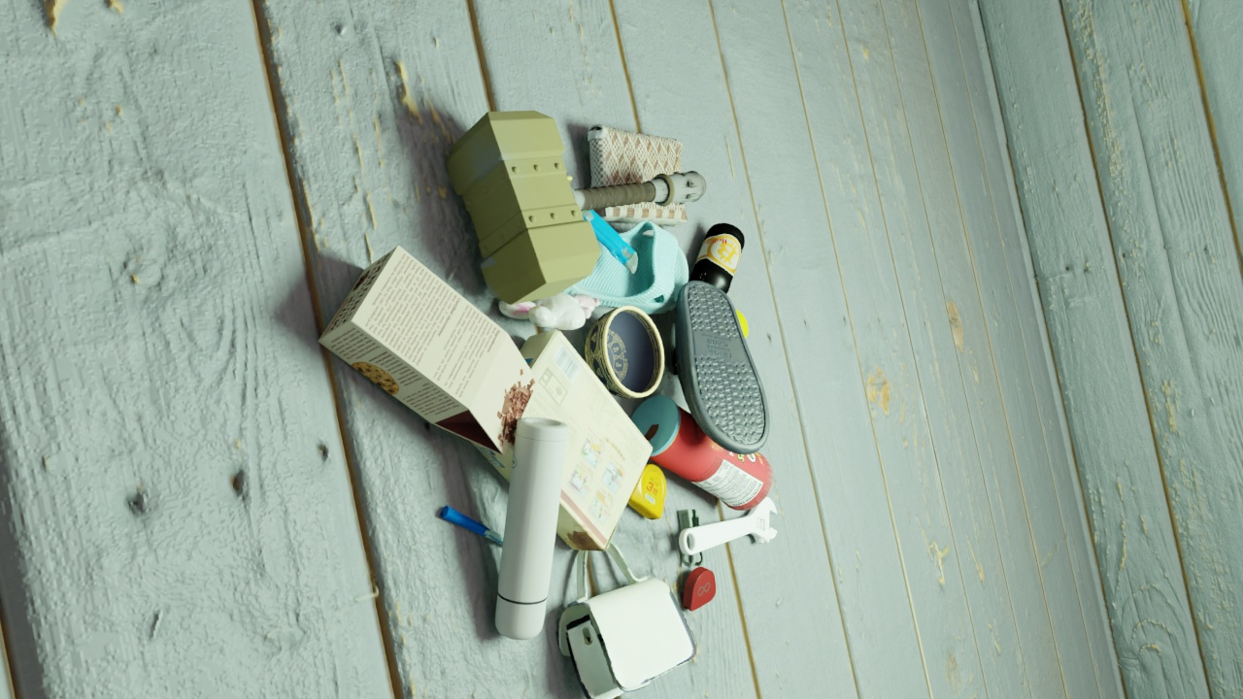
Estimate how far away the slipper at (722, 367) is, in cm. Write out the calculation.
Edge pixels: (690, 280), (748, 454)
Real size parallel to the image plane ≈ 23.9 cm
Size in pixels = √((748 - 690)² + (454 - 280)²) = 183 px
Focal length ≈ 890 px
Depth = focal length · real size / size in pixels = 890 · 23.9 / 183 = 116.2 cm
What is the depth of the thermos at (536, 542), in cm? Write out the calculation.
Edge pixels: (545, 419), (516, 639)
Real size parallel to the image plane ≈ 22.6 cm
Size in pixels = √((545 - 516)² + (639 - 419)²) = 222 px
Depth = focal length · real size / size in pixels = 890 · 22.6 / 222 = 90.6 cm
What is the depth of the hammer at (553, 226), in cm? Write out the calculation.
Edge pixels: (450, 183), (707, 185)
Real size parallel to the image plane ≈ 29.9 cm
Size in pixels = √((707 - 450)² + (185 - 183)²) = 257 px
Depth = focal length · real size / size in pixels = 890 · 29.9 / 257 = 103.5 cm
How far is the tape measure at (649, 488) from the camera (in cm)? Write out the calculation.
Edge pixels: (661, 469), (639, 514)
Real size parallel to the image plane ≈ 6.4 cm
Size in pixels = √((661 - 639)² + (514 - 469)²) = 50 px
Depth = focal length · real size / size in pixels = 890 · 6.4 / 50 = 113.9 cm
